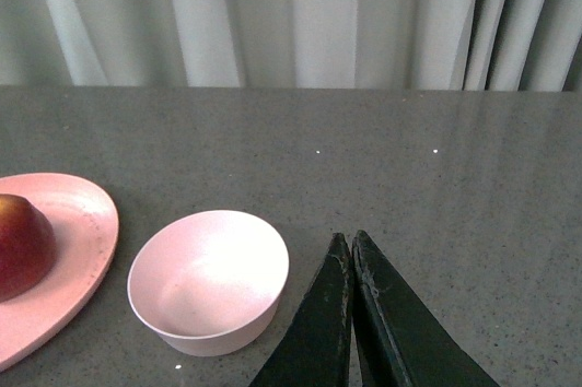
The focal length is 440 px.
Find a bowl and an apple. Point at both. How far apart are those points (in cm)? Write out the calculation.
Bowl: pixel (207, 280), depth: about 38.0 cm
Apple: pixel (10, 238), depth: about 34.3 cm
Difference in the image plane: about 15.4 cm
Depth difference = 38.0 - 34.3 = 3.7 cm
Total distance = sqrt(difference in the image plane^2 + depth difference^2) = sqrt(15.4^2 + 3.7^2) = 15.8 cm
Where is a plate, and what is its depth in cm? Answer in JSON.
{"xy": [7, 329], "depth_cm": 33.6}
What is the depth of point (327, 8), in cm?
62.1
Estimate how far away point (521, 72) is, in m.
0.661
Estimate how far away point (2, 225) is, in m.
0.343
